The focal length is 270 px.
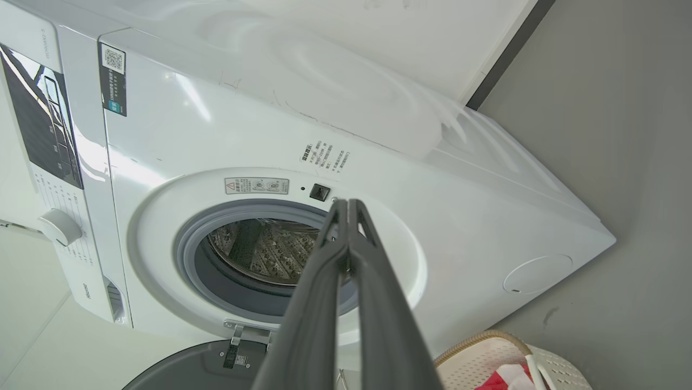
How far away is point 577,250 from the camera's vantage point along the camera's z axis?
15.93 inches

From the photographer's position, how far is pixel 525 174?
449 mm

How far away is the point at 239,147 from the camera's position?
0.935ft

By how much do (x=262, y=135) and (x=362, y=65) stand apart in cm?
43.0

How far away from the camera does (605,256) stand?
1.384ft

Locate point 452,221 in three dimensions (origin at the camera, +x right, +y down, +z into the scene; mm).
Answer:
(145, 39, 356)

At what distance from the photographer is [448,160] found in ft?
1.12

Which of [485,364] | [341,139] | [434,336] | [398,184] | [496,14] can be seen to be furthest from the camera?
[496,14]

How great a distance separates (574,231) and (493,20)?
632mm

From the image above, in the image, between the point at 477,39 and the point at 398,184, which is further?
the point at 477,39

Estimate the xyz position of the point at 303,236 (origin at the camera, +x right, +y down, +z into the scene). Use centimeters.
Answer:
(-13.7, 14.8, 88.8)

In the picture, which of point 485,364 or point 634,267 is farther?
point 485,364

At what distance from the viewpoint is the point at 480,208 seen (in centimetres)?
34.4

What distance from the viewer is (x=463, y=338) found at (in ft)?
1.90

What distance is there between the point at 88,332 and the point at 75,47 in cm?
114.9

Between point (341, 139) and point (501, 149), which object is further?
point (501, 149)

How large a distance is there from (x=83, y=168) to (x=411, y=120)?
440mm

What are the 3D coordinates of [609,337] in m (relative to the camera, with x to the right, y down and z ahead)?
(0.406, 0.222, 0.382)

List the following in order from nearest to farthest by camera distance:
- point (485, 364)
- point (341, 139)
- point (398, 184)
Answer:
1. point (341, 139)
2. point (398, 184)
3. point (485, 364)

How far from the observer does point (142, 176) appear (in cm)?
31.0

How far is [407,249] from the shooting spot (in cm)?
41.9

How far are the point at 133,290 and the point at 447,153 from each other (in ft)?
1.89

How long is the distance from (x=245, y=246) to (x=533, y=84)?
2.929ft
